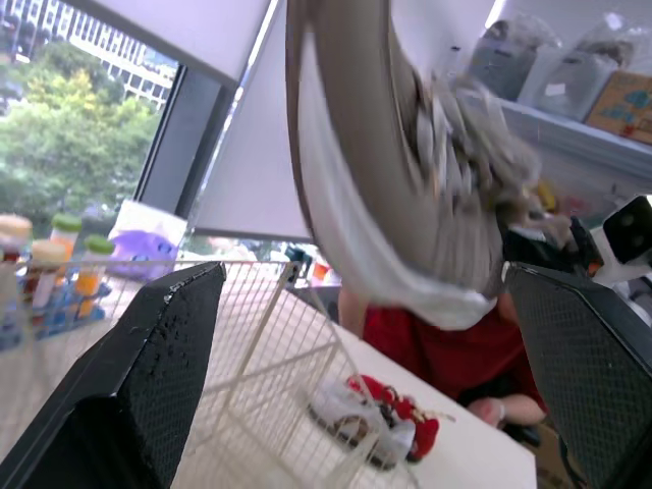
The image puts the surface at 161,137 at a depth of 102 centimetres.
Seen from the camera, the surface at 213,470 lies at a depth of 39 centimetres.
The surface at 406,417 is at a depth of 55 centimetres.
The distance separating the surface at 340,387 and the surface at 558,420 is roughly 54 centimetres.
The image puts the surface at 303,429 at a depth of 51 centimetres.
